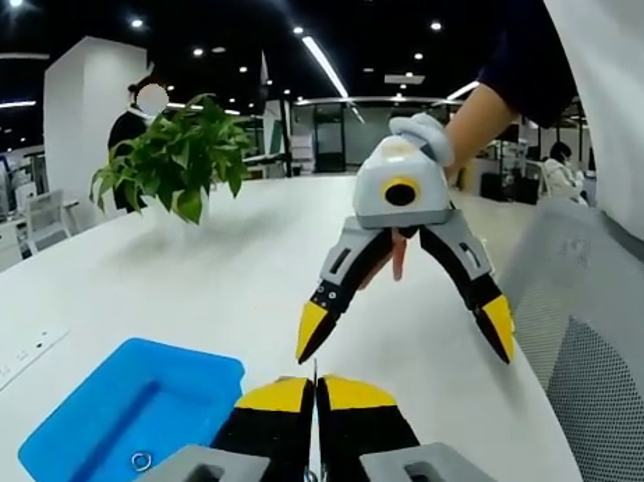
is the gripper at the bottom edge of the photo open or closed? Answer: it looks closed
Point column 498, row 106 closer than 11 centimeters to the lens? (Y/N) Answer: N
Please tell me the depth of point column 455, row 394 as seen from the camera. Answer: ~21.0 centimeters
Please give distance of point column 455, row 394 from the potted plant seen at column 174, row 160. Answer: ~56.3 centimeters
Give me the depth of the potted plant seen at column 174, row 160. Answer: ~49.4 centimeters
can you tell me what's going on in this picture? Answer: a hand holds a white and grey gripper with yellow tips over a white table in an office, with a blue tray and a leafy green plant on the table and another yellow-tipped gripper at the bottom edge.
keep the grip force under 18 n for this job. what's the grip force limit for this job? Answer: 18 n
